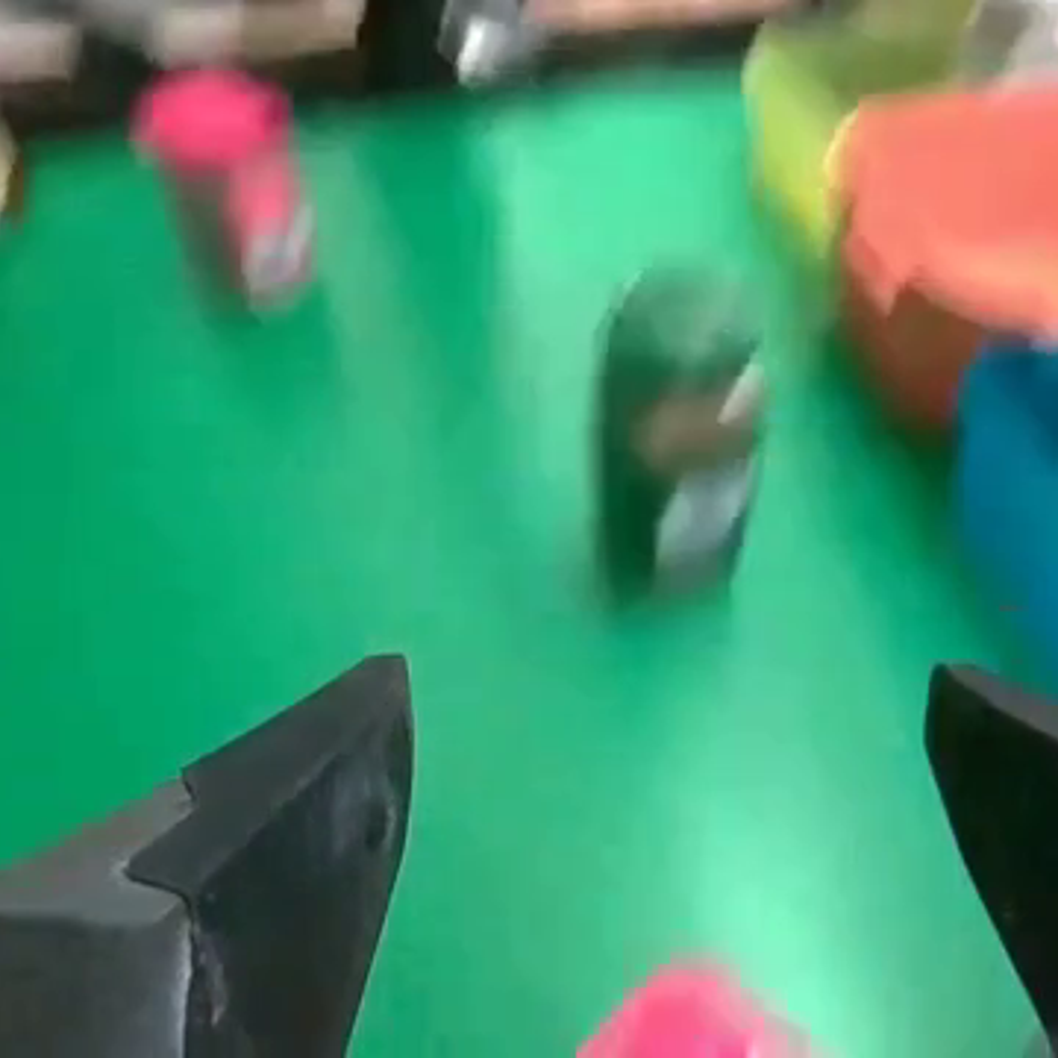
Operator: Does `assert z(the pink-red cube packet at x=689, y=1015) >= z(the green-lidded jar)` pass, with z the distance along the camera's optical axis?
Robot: no
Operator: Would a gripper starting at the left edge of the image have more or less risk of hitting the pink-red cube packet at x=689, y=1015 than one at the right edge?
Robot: less
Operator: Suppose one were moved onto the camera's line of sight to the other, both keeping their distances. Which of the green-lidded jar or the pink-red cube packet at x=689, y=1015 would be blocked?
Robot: the green-lidded jar
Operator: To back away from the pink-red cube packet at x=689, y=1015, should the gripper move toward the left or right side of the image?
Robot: left
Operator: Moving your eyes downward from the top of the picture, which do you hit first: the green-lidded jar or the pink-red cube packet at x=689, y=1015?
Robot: the green-lidded jar
